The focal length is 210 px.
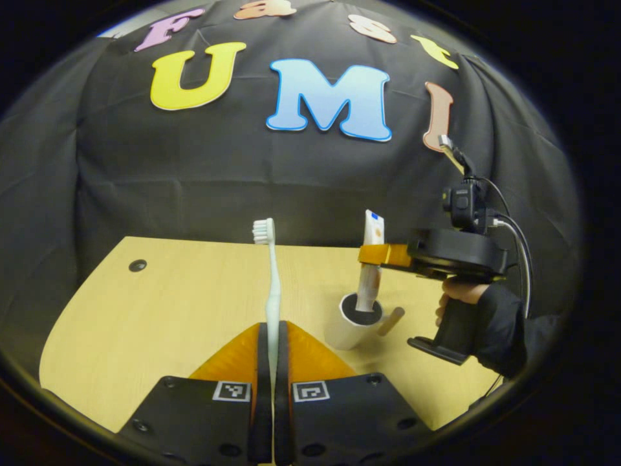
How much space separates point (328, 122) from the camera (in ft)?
2.010

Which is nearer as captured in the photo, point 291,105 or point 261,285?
point 261,285

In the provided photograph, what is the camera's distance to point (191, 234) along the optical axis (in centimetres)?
69.6

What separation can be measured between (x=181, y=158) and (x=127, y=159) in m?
0.254

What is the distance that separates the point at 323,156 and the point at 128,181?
76.6cm

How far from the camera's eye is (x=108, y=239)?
60.8 centimetres

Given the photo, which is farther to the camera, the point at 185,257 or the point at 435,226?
the point at 435,226

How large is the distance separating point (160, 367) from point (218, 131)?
0.777 metres

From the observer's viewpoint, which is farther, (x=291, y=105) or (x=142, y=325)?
(x=291, y=105)

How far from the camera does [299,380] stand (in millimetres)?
68

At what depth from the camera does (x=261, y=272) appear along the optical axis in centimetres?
56.8

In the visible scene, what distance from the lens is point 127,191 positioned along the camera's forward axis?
21.93 inches

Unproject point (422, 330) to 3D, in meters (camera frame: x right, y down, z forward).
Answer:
(0.283, 0.256, 0.387)

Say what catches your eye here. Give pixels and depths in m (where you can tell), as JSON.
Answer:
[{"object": "white cup", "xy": [352, 327]}, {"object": "white toothbrush", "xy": [272, 285]}, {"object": "toothpaste", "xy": [369, 287]}, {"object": "tan coaster", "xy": [391, 321]}, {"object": "pale wooden desktop", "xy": [170, 310], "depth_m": 0.347}]

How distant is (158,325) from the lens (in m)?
0.298

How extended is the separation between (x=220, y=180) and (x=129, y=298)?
0.526m

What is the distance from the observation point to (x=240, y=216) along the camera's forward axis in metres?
0.712

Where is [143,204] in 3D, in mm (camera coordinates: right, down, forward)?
(-645, -133, 603)
